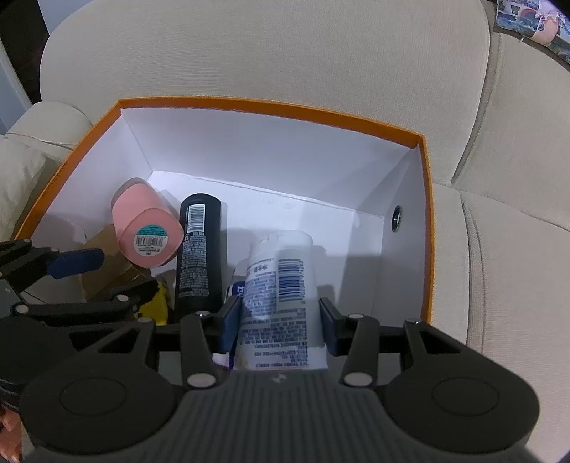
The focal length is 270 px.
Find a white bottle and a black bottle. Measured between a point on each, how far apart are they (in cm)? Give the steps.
White bottle: at (281, 284), depth: about 12.8 cm
Black bottle: at (198, 250), depth: about 22.2 cm
Gap in the image plane: about 7.2 cm
Depth gap = 22.2 - 12.8 = 9.4 cm
Straight-line distance = sqrt(gap in the image plane^2 + depth gap^2) = sqrt(7.2^2 + 9.4^2) = 11.8 cm
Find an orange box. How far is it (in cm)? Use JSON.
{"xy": [267, 105], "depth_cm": 18.7}
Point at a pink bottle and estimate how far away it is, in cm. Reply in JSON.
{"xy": [146, 220], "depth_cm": 19.8}
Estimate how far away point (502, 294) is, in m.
0.235
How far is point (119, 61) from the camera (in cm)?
33.1
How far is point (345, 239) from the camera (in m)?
0.250
